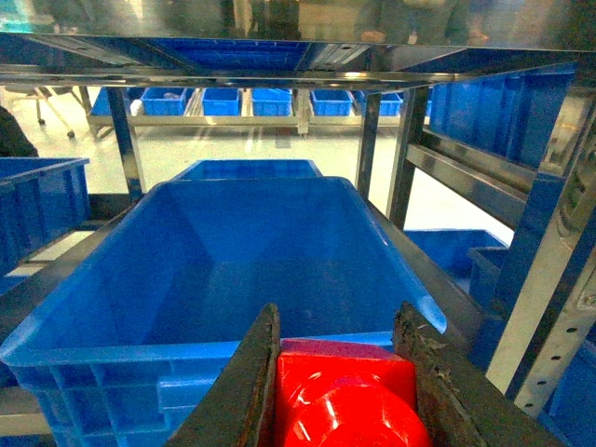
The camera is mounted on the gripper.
Estimate the true distance between the shelf near (412, 157) and the red block near (344, 396). Say it as you would aloud. forty inches
Estimate the true distance between the spot at (409, 133) and the spot at (466, 95). Say it as you would aloud. seven inches
Estimate the true distance between the spot at (453, 305) and the spot at (115, 114). Say it as you would aloud. thirty-six inches
Estimate the true distance between the spot at (255, 374) and the spot at (428, 161). Say it as you would aloud. thirty-seven inches
Which of the spot at (125, 239) or the shelf near (412, 157) is the shorter distance from the camera? the spot at (125, 239)
